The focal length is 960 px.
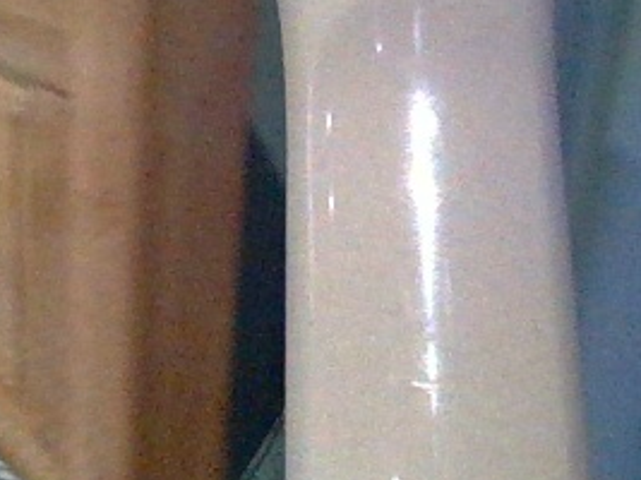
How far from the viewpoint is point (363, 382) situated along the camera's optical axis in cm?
7.1

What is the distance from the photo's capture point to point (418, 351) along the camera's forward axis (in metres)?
0.07

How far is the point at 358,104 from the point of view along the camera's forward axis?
0.250 feet

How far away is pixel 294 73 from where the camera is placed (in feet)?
0.27

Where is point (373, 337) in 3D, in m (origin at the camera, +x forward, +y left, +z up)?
(0.071, -0.004, -0.007)

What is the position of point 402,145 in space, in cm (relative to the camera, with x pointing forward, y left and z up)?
(7.4, -0.6, 0.7)

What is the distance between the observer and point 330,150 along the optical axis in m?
0.08

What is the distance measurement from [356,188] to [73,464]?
18.33 inches

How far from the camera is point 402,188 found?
7.3 centimetres

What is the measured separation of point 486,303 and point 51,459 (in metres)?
0.49

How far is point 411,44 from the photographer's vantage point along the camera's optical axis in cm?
7.6

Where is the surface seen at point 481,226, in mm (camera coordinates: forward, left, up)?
(73, -12, 1)

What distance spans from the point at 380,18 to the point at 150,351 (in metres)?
0.42

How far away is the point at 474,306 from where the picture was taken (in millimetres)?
71

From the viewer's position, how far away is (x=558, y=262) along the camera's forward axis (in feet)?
0.25
